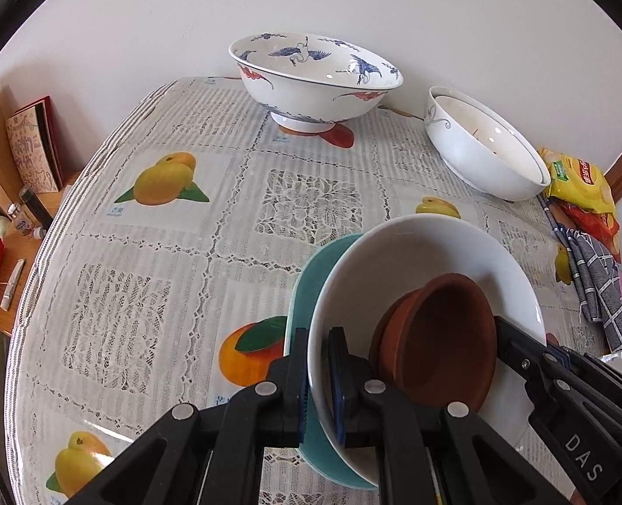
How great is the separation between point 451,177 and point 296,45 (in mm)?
255

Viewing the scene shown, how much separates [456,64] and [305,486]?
0.506 metres

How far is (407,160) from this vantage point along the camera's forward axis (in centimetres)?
28.1

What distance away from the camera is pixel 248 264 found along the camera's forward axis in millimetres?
176

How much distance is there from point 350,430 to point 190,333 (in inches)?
4.66

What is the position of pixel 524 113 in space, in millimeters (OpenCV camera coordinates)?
(377, -259, 320)

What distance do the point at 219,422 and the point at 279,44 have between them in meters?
0.365

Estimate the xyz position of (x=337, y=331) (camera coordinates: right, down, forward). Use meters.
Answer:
(0.010, 0.029, 0.096)

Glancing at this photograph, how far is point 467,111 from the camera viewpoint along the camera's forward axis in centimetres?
31.6

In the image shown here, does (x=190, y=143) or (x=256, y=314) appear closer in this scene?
(x=256, y=314)

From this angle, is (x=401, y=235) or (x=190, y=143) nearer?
(x=401, y=235)

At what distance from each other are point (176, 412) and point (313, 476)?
0.105 meters

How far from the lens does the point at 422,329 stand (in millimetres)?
111

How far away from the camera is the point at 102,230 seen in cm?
16.7

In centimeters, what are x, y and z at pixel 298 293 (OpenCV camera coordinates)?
(-0.6, 2.1, 13.4)

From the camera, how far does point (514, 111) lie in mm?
324

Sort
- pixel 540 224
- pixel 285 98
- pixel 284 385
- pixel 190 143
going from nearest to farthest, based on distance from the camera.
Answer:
pixel 284 385
pixel 285 98
pixel 190 143
pixel 540 224

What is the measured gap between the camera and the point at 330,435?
2.93 inches

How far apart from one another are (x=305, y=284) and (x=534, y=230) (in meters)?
0.336

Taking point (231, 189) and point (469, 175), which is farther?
point (469, 175)

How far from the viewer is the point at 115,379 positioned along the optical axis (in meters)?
0.119

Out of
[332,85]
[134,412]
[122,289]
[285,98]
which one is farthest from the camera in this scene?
[285,98]

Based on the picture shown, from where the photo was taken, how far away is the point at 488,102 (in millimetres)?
325
